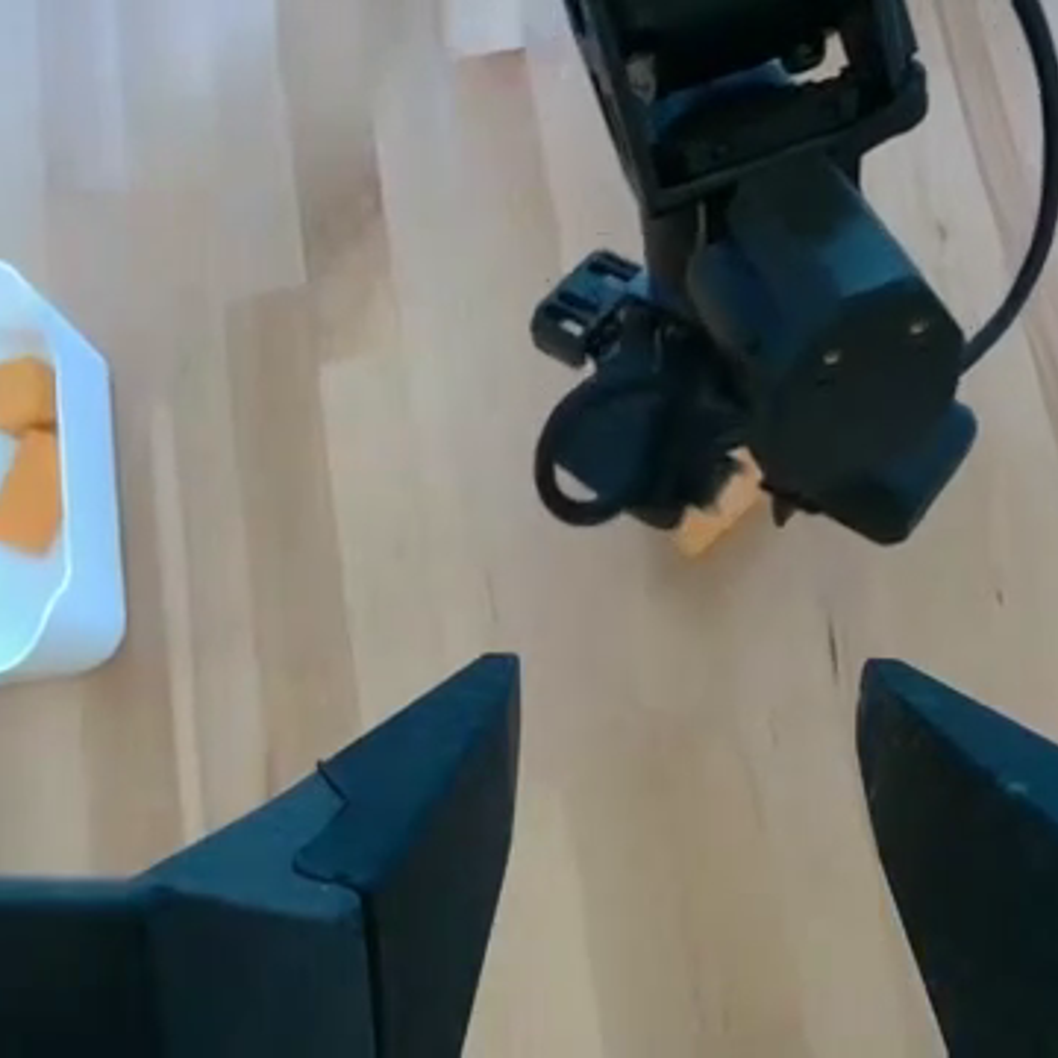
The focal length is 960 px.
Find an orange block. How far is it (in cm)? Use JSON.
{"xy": [13, 383], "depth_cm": 49.1}
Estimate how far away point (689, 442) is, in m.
0.332
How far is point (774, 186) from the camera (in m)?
0.251
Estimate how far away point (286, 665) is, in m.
0.488
